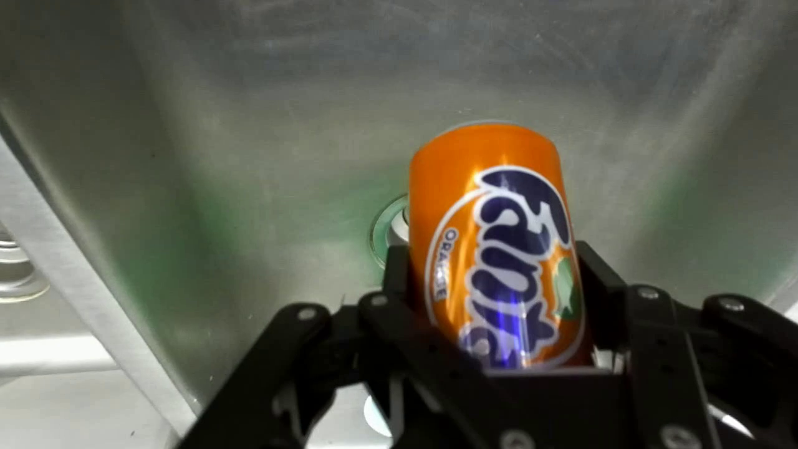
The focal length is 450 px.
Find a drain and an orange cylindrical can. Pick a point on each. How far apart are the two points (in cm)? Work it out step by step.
Drain: at (389, 226), depth ≈ 38.6 cm
Orange cylindrical can: at (494, 264), depth ≈ 12.9 cm
Offset in the image plane ≈ 3.8 cm
Depth offset = 38.6 − 12.9 = 25.7 cm
Distance = √(offset in the image plane² + depth offset²) = √(3.8² + 25.7²) = 26.0 cm
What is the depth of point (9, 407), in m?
0.406
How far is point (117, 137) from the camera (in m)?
0.209
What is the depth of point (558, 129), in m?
0.320
